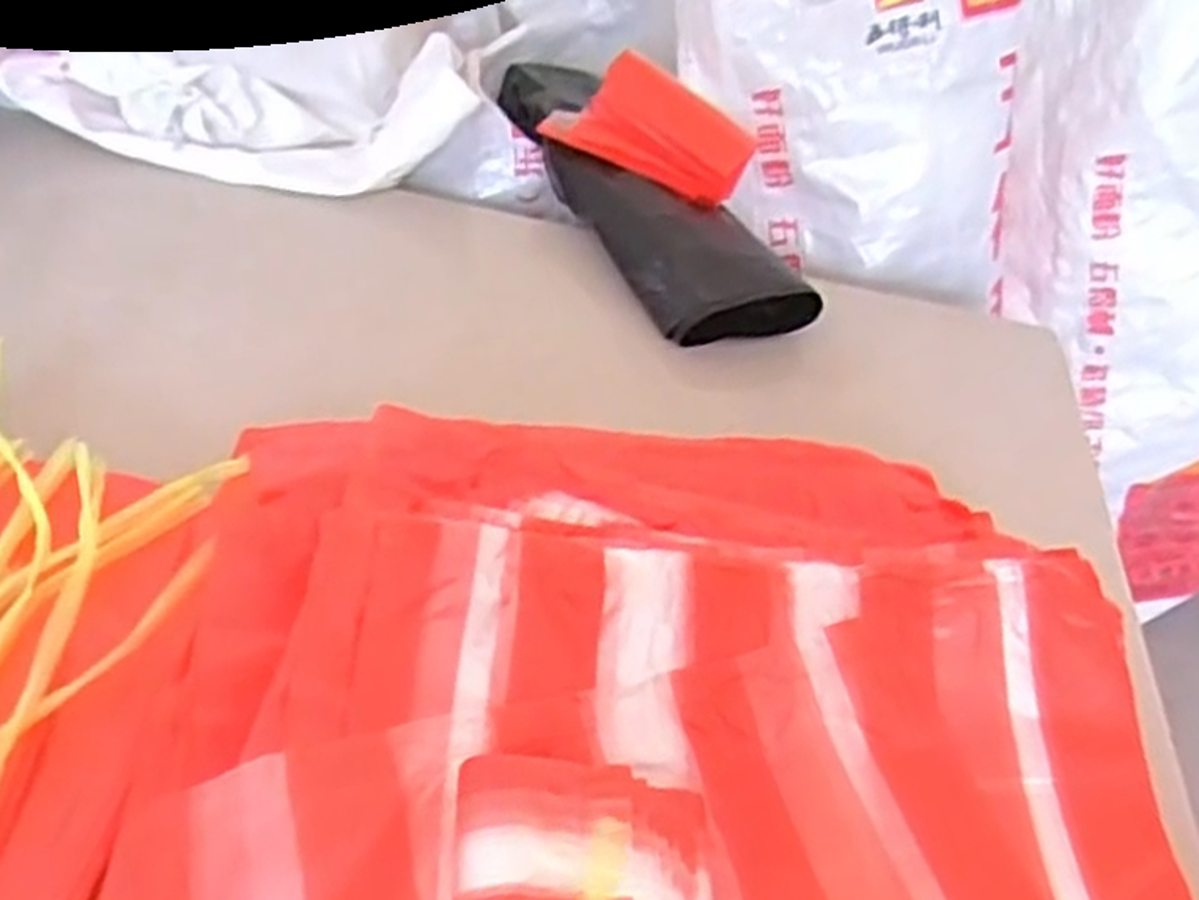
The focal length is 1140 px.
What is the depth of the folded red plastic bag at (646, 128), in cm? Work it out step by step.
Endpoints: (549, 115), (732, 195)
Physical span: about 14.0 cm
Span in pixels = sqrt((732 - 549)^2 + (195 - 115)^2) = 200 px
Distance = focal length * physical span / span in pixels = 1140 * 14.0 / 200 = 79.8 cm
